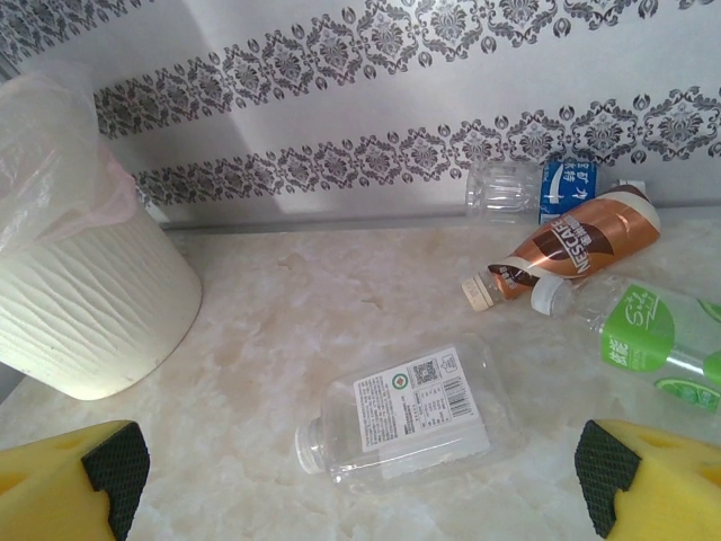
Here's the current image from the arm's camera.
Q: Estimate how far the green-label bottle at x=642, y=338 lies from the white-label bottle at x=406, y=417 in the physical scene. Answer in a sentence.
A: The Euclidean distance from the white-label bottle at x=406, y=417 to the green-label bottle at x=642, y=338 measures 6.5 in.
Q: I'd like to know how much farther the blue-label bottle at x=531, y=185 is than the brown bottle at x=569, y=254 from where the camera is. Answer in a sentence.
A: The depth of the blue-label bottle at x=531, y=185 exceeds that of the brown bottle at x=569, y=254 by 2.2 in.
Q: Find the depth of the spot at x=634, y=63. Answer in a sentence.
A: Relative to the camera, the spot at x=634, y=63 sits at a depth of 14.2 in.
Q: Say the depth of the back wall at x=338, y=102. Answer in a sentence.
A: The z-distance from the camera to the back wall at x=338, y=102 is 19.2 in.
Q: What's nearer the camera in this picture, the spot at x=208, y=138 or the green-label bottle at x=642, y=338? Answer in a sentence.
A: From the camera's viewpoint, the closer of the spot at x=208, y=138 and the green-label bottle at x=642, y=338 is the green-label bottle at x=642, y=338.
